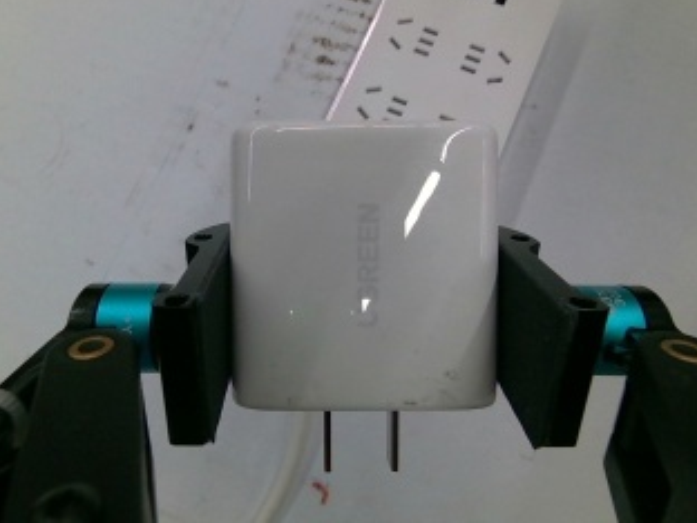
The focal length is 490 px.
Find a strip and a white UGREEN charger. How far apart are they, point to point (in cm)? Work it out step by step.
Strip: pixel (463, 43), depth ≈ 24.7 cm
White UGREEN charger: pixel (360, 264), depth ≈ 8.6 cm
Gap in the image plane ≈ 12.9 cm
Depth gap = 24.7 - 8.6 = 16.1 cm
Straight-line distance = sqrt(gap in the image plane^2 + depth gap^2) = sqrt(12.9^2 + 16.1^2) = 20.6 cm
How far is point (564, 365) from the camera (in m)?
0.071
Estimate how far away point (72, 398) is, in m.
0.061
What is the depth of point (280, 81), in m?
0.280
